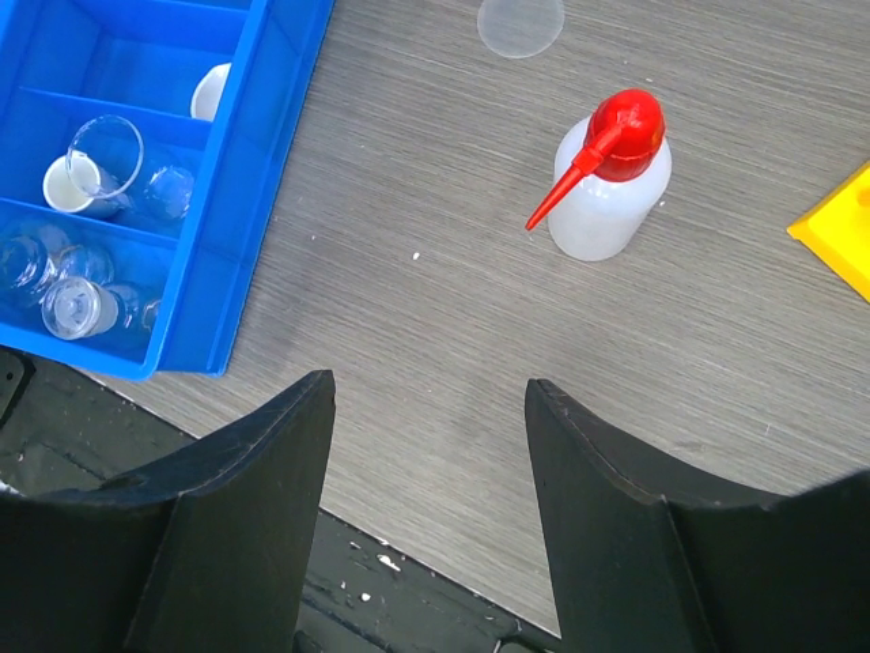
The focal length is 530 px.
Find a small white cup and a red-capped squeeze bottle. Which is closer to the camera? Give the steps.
Small white cup: at (210, 89), depth ≈ 40.0 cm
Red-capped squeeze bottle: at (612, 177), depth ≈ 25.1 cm
Depths: 25.1 < 40.0
Closer to the camera: red-capped squeeze bottle
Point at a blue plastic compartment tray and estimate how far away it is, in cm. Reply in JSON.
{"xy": [79, 60], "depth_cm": 42.2}
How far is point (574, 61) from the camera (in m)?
0.38
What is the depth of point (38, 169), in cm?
41.0
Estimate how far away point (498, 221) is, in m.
0.38
